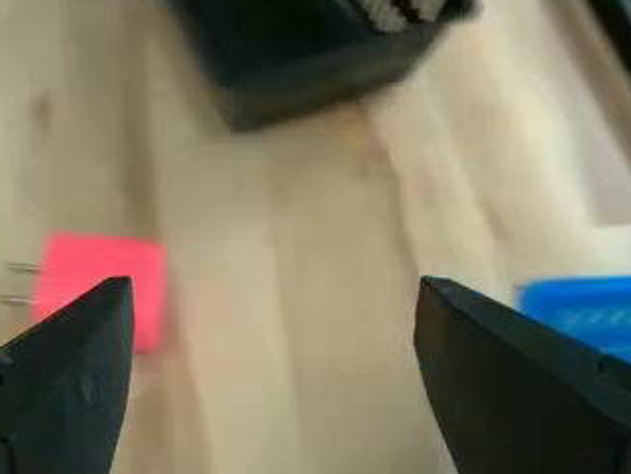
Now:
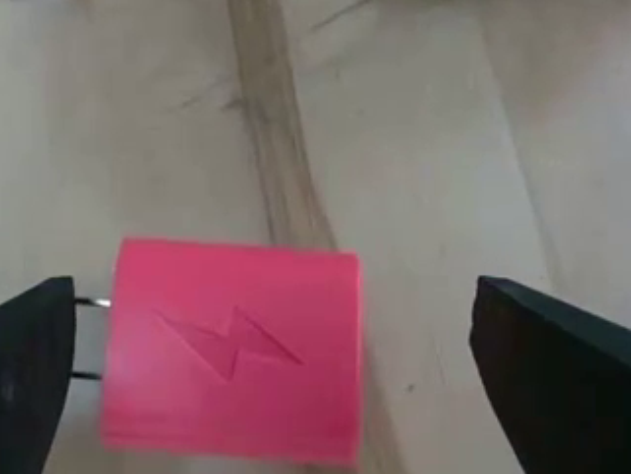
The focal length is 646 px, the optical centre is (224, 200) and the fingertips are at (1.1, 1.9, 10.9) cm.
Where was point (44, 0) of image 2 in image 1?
[24, 128]
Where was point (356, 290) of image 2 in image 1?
[163, 263]
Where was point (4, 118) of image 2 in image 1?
out of view
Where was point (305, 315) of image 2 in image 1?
[137, 272]
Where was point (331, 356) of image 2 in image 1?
[147, 288]
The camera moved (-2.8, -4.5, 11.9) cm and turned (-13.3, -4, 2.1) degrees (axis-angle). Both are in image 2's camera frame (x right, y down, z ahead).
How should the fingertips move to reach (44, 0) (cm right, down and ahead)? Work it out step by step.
Match in image 1: (24, 128)
Lens distortion: small, but there's too little parallax to triangulate reliably
Estimated depth ≈ 15.4 cm
Right of the camera = (x - centre x) · depth / focal length = (44 - 224) · 15.4 / 646 = -4.3 cm
Down from the camera = (y - centre y) · depth / focal length = (0 - 200) · 15.4 / 646 = -4.8 cm
From the fingertips = (right, down, depth) - fingertips = (-4.3, -4.8, 15.4) - (1.1, 1.9, 10.9) = (-5.4, -6.7, 4.5) cm
Between the fingers? no
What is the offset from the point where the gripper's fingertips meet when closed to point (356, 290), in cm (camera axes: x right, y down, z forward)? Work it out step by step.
Match in image 1: (163, 263)
Lens distortion: small
Corrected for the turn = (163, 263) rotated by (13.3, 4, -2.1) degrees = (208, 114)
Disparity in y = 114 - 290 = -176 px
Pixels from centre = 114 - 200 = -86 px
Depth = (focal length · move down - pixels from centre · move ahead) / disparity = (646 · (-4.5) - (-86) · 11.9) / (-176) = (-2907 - (-1023.4)) / (-176) = -1883.6 / (-176) = 10.7 cm
Right of the camera = (x - centre x) · depth / focal length = (356 - 224) · 10.7 / 646 = 2.2 cm
Down from the camera = (y - centre y) · depth / focal length = (290 - 200) · 10.7 / 646 = 1.5 cm
From the fingertips = (right, down, depth) - fingertips = (2.2, 1.5, 10.7) - (1.1, 1.9, 10.9) = (1.1, -0.4, -0.2) cm
Between the fingers? yes
